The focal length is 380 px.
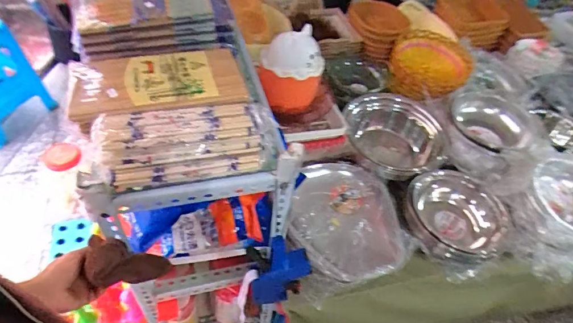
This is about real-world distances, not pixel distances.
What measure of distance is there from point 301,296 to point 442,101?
817 millimetres

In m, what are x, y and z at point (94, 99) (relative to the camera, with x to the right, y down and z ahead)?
(-0.300, -0.096, 0.595)

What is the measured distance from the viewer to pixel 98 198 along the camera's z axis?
522mm

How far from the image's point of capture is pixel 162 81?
641 millimetres

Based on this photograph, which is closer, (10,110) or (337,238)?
(337,238)

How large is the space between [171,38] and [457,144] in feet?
2.877

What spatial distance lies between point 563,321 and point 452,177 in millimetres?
836

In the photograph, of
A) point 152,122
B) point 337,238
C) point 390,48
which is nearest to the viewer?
point 152,122

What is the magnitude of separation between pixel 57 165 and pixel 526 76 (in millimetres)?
1751

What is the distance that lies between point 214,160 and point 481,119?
1064 mm

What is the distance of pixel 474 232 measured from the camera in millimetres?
1026

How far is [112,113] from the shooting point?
0.580m

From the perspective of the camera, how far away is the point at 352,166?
1.106 meters

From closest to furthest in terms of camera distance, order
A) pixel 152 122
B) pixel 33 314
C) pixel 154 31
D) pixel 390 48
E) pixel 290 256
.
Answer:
pixel 33 314, pixel 152 122, pixel 154 31, pixel 290 256, pixel 390 48

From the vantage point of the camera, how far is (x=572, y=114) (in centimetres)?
144.0

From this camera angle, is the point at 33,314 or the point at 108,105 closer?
the point at 33,314

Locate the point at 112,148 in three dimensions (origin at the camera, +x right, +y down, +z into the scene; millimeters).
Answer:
(-248, -18, 543)

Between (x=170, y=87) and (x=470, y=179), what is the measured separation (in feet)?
2.741

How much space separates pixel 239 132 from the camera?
58.8 cm

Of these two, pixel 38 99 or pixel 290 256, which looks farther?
pixel 38 99

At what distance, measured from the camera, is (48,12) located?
6.261 ft

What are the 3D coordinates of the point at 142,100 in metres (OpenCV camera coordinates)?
(-0.230, -0.096, 0.608)

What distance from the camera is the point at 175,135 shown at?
56.5 centimetres
